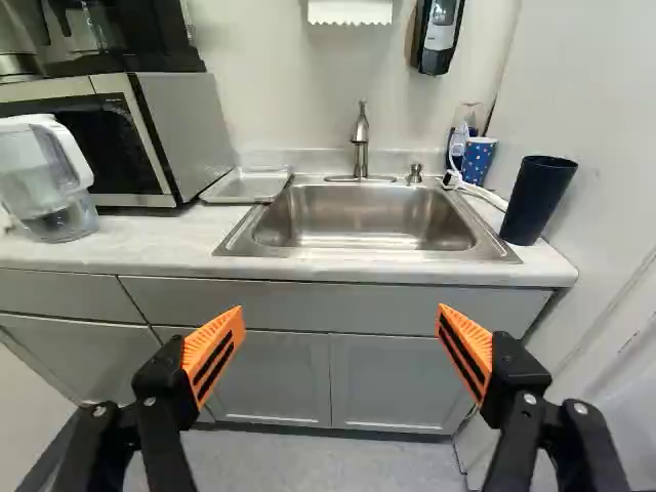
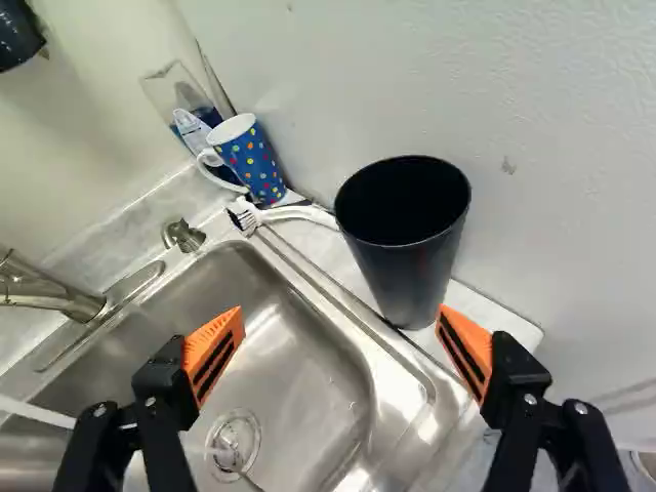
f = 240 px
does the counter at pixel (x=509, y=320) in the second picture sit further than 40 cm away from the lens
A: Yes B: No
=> B
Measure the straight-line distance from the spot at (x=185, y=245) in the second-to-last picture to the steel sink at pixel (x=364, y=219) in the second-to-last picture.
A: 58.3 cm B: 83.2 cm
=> A
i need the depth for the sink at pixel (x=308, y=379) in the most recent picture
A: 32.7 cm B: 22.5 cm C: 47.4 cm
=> C
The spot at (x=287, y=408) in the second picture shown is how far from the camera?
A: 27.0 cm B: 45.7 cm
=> B
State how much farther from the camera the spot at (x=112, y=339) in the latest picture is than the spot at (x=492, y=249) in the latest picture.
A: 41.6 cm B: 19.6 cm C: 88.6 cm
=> B
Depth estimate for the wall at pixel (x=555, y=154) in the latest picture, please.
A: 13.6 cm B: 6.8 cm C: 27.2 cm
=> A
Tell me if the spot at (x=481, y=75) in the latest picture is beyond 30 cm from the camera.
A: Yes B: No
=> B
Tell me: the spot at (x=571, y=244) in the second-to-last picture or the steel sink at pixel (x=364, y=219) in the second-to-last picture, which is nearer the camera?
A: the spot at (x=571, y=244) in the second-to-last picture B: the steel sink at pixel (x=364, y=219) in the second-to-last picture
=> A
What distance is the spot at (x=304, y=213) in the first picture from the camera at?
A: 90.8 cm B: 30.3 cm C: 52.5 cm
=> A
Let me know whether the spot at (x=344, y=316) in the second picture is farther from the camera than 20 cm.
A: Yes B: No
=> A
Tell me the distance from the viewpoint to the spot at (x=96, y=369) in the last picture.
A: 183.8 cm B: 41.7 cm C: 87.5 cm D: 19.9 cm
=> B
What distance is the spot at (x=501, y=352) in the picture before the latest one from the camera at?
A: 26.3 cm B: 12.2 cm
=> B
